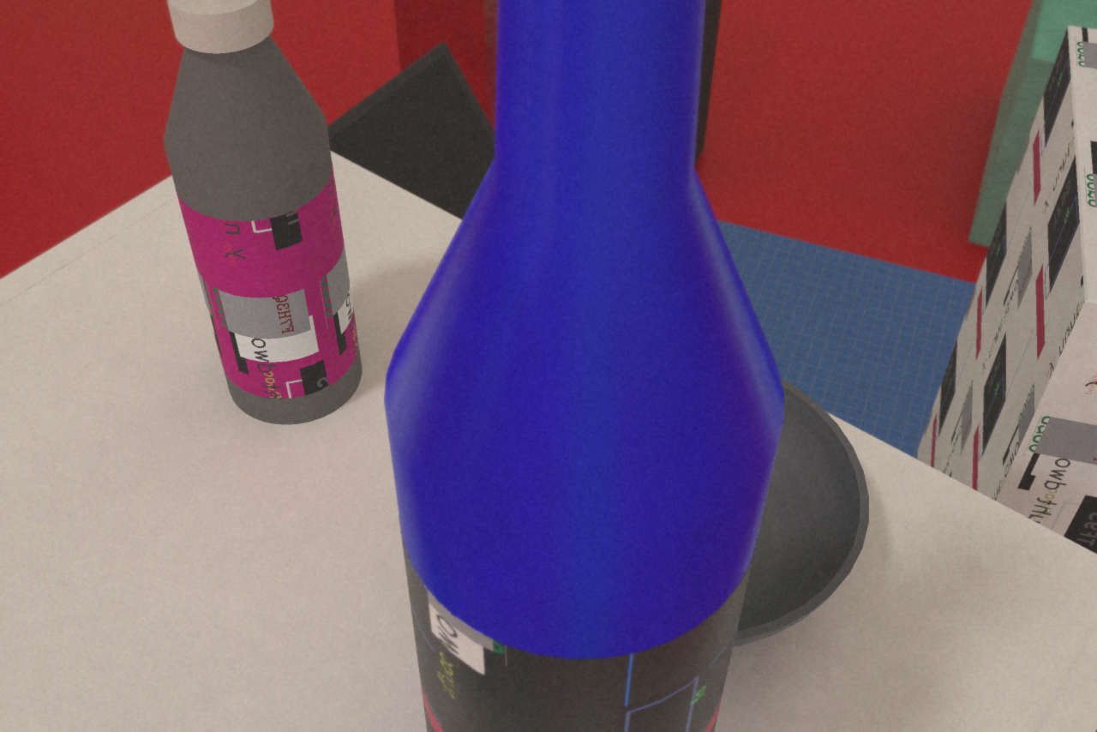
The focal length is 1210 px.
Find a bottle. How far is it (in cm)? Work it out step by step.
Location: (261, 214)
Opposite edges: (183, 219), (337, 196)
Size in pixels = √((337 - 183)² + (219 - 196)²) = 156 px
True size ≈ 5.1 cm
Depth = focal length · true size / size in pixels = 1210 · 5.1 / 156 = 39.6 cm
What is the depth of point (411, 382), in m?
0.22
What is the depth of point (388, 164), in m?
1.05
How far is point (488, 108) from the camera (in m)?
2.14
